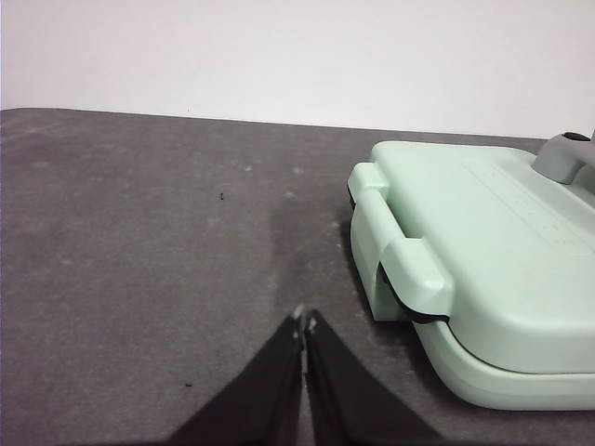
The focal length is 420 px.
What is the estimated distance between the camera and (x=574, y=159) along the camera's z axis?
327 mm

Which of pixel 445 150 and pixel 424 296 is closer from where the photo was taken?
pixel 424 296

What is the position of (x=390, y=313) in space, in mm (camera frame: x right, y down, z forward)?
(62, 65, 302)

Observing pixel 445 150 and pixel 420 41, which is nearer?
pixel 445 150

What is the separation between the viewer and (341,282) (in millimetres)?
348

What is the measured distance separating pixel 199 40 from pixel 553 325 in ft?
1.993

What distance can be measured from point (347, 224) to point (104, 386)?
26.5 cm

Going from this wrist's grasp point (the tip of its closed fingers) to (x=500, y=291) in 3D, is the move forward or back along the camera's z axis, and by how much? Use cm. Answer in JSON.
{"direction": "forward", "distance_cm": 9.3}

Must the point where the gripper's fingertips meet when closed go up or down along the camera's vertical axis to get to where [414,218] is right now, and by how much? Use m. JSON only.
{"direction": "up", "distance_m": 0.033}

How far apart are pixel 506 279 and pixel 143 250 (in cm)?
28.0

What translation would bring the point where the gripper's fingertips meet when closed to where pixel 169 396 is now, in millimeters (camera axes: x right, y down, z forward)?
(-78, 69, 120)

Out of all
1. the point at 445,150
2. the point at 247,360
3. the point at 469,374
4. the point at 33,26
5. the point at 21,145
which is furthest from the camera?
the point at 33,26

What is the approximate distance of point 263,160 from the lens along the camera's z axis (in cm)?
56.2

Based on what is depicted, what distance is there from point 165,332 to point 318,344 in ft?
0.706

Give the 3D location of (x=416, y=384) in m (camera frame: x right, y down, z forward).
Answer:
(0.071, 0.101, 0.266)

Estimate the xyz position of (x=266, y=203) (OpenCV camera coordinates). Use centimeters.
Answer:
(-4.2, -2.2, 45.9)

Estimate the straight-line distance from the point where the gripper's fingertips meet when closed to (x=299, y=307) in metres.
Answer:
0.194

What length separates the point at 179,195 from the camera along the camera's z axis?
453mm

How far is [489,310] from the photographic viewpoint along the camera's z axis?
20.8 cm

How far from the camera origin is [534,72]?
2.356ft

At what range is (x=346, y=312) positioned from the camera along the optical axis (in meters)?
0.318

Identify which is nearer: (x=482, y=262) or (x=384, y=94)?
(x=482, y=262)

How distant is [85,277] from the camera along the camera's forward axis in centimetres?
32.4

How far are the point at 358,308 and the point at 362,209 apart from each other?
7.6 centimetres

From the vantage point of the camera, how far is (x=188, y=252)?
365 millimetres

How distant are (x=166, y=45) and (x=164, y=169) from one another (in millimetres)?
241

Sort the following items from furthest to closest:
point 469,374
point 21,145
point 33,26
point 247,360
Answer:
point 33,26 > point 21,145 > point 247,360 > point 469,374
